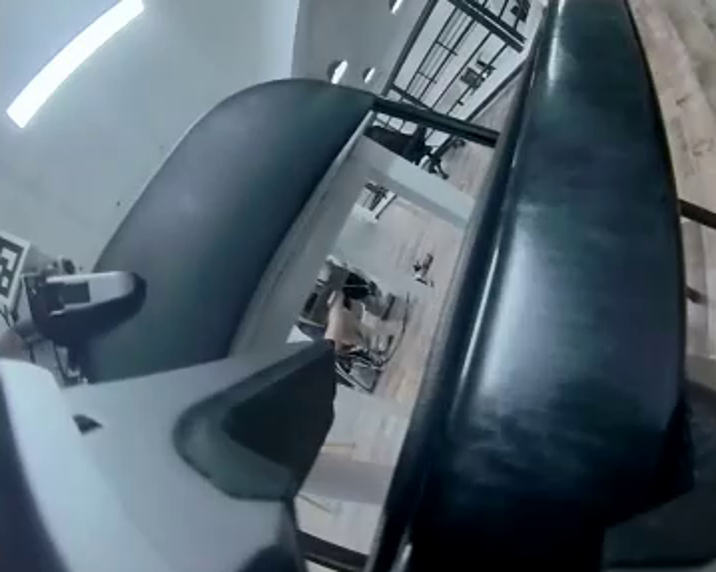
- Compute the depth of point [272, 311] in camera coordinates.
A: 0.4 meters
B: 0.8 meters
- A
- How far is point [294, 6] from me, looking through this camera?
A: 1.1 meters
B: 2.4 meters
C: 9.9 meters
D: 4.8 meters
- B
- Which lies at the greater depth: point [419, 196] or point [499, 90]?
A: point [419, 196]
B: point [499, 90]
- B
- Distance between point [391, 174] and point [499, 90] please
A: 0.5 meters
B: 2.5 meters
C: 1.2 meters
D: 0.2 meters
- B
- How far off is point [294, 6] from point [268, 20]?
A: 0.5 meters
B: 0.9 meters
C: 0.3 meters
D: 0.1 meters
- A
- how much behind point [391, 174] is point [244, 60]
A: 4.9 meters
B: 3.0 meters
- B
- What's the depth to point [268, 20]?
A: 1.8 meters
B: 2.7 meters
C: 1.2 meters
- B
